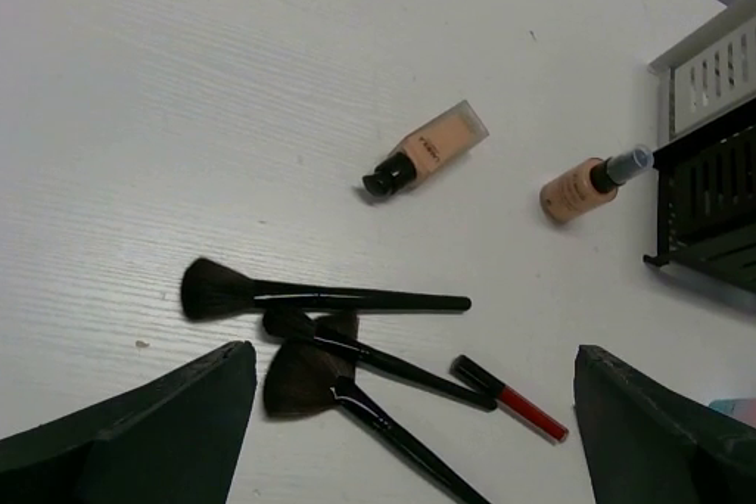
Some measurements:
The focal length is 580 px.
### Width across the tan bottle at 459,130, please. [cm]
3.0 cm

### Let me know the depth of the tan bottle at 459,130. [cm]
41.1 cm

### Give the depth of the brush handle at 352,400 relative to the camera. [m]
0.356 m

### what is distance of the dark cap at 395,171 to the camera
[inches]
15.3 in

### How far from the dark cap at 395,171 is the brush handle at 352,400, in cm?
15.2 cm

